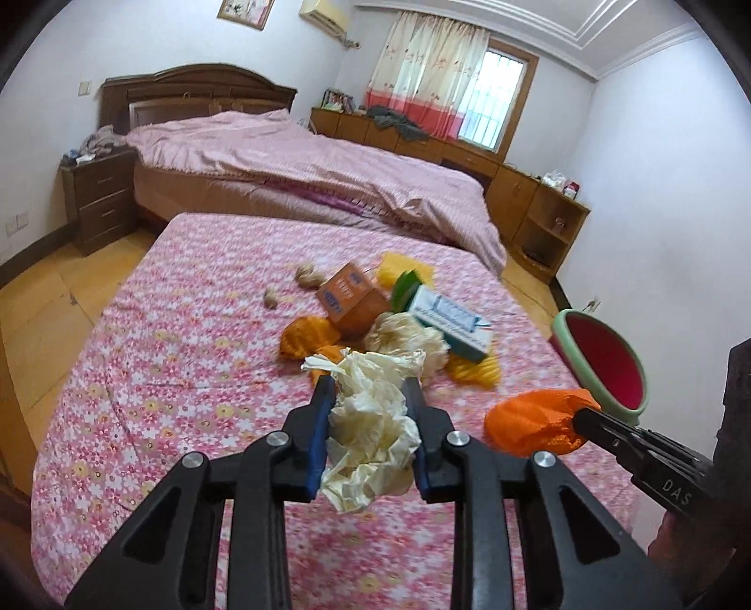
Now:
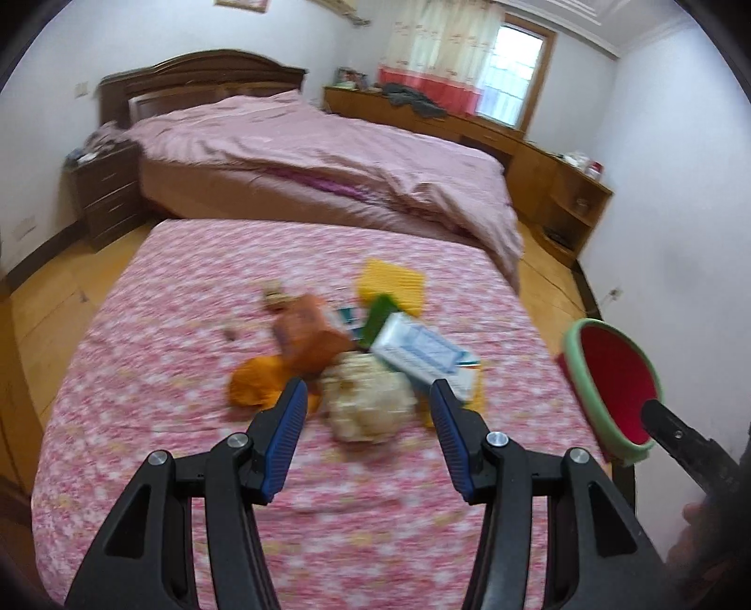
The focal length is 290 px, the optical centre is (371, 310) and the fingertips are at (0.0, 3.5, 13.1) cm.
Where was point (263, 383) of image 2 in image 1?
[314, 338]
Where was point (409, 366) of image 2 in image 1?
[438, 324]
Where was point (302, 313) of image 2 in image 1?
[346, 278]
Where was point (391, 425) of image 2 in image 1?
[433, 366]
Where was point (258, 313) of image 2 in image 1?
[293, 289]
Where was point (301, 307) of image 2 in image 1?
[344, 274]
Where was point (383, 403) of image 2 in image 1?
[425, 346]
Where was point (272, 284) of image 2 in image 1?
[304, 266]
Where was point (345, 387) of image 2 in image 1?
[390, 337]
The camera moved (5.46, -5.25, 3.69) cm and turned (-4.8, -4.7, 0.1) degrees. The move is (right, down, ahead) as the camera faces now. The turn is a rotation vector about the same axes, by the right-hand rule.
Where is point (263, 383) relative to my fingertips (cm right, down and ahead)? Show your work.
In image 1: (314, 338)
Lens distortion: too large to triangulate
Estimated depth ≈ 20.6 cm
Right of the camera ≈ -8.3 cm
Down from the camera ≈ 5.6 cm
Offset = (right, down, depth) − fingertips = (-8.3, 5.6, 20.6) − (0.0, 3.5, 13.1) = (-8.3, 2.1, 7.5) cm
Is that point where the fingertips would close? no
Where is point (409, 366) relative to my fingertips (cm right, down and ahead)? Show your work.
In image 1: (438, 324)
Lens distortion: small
Corrected for the turn = (438, 324) rotated by (4.8, 4.7, -0.1) degrees = (464, 300)
Disparity in y = 300 − 366 = -66 px
Pixels from centre = 300 − 310 = -10 px
Depth = (focal length × move down − pixels from centre × move ahead) ÷ disparity = (290 × (-5.25) − (-10) × 3.69) ÷ (-66) = (-1522.5 − (-36.9)) ÷ (-66) = -1485.6 ÷ (-66) = 22.5 cm
Right of the camera = (x − centre x) × depth ÷ focal length = (409 − 371) × 22.5 ÷ 290 = 2.9 cm
Down from the camera = (y − centre y) × depth ÷ focal length = (366 − 310) × 22.5 ÷ 290 = 4.3 cm
Offset = (right, down, depth) − fingertips = (2.9, 4.3, 22.5) − (0.0, 3.5, 13.1) = (2.9, 0.8, 9.4) cm
Is that point where the fingertips would close? no
